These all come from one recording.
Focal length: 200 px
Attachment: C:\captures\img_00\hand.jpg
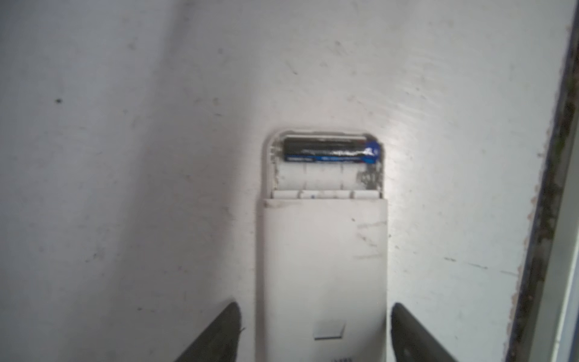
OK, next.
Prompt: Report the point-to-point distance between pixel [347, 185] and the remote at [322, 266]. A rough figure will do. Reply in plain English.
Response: The vector from pixel [347, 185] to the remote at [322, 266] has a length of 36 millimeters.

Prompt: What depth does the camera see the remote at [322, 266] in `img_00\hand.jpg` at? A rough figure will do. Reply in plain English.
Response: Judging by eye, the remote at [322, 266] in `img_00\hand.jpg` is 85 millimeters from the camera.

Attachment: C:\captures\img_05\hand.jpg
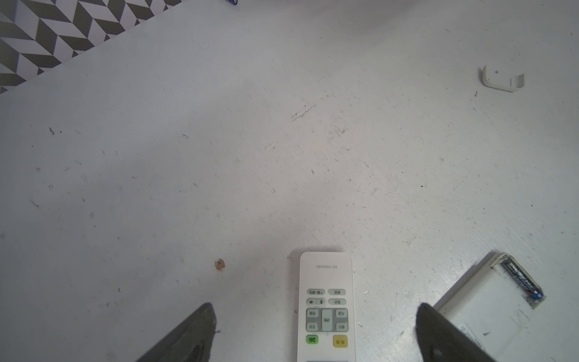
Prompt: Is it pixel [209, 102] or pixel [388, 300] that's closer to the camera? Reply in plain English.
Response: Between pixel [209, 102] and pixel [388, 300], the one more in the foreground is pixel [388, 300].

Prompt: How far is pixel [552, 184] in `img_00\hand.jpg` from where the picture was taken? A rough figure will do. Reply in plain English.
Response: Pixel [552, 184] in `img_00\hand.jpg` sits 106 millimeters from the camera.

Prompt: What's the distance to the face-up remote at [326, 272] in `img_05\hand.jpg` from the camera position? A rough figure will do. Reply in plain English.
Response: The face-up remote at [326, 272] in `img_05\hand.jpg` lies at roughly 205 millimeters from the camera.

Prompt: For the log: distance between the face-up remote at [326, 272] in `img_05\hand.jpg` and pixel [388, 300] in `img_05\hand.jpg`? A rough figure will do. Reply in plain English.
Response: The distance of the face-up remote at [326, 272] in `img_05\hand.jpg` from pixel [388, 300] in `img_05\hand.jpg` is about 71 millimeters.

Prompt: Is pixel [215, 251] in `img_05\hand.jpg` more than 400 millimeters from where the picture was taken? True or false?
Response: False.

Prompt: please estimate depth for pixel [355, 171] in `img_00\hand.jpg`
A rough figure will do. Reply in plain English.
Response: The z-distance from the camera to pixel [355, 171] in `img_00\hand.jpg` is 96 millimeters.

